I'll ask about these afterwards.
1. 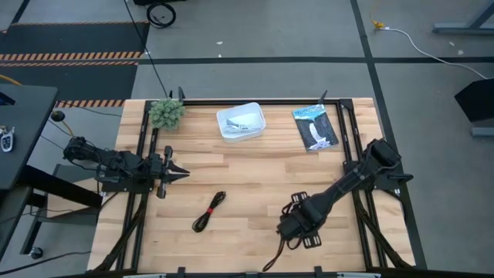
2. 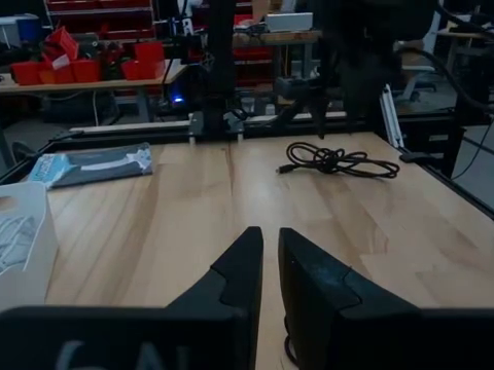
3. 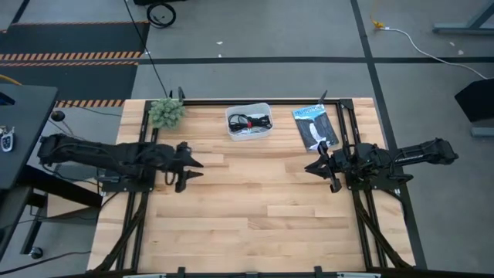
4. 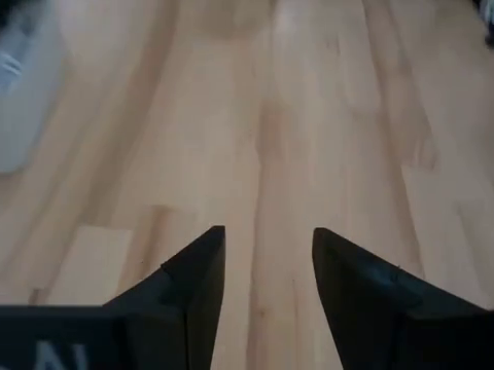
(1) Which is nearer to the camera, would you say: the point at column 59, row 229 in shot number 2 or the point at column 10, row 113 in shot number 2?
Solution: The point at column 59, row 229 in shot number 2.
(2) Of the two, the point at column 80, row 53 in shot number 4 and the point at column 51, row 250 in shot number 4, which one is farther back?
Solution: The point at column 80, row 53 in shot number 4.
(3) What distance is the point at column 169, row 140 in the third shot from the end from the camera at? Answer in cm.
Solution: Approximately 76.8 cm.
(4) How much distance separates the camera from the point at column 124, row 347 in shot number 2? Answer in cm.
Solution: Approximately 3.4 cm.
